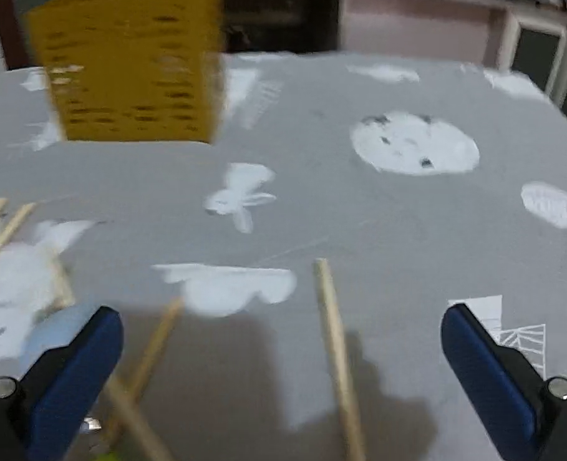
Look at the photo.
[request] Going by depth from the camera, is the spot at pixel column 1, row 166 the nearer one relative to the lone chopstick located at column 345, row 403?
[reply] No
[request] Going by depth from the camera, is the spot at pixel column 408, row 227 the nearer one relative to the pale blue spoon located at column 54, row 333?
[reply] No
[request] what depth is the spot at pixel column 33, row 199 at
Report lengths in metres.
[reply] Relative to the camera, the spot at pixel column 33, row 199 sits at a depth of 0.259 metres.
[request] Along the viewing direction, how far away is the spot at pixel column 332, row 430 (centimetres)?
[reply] The z-distance from the camera to the spot at pixel column 332, row 430 is 15.6 centimetres.
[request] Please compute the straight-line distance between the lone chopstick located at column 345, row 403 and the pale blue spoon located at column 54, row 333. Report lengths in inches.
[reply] The distance from the lone chopstick located at column 345, row 403 to the pale blue spoon located at column 54, row 333 is 5.7 inches.
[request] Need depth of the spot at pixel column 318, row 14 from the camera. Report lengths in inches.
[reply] The spot at pixel column 318, row 14 sits 40.6 inches from the camera.
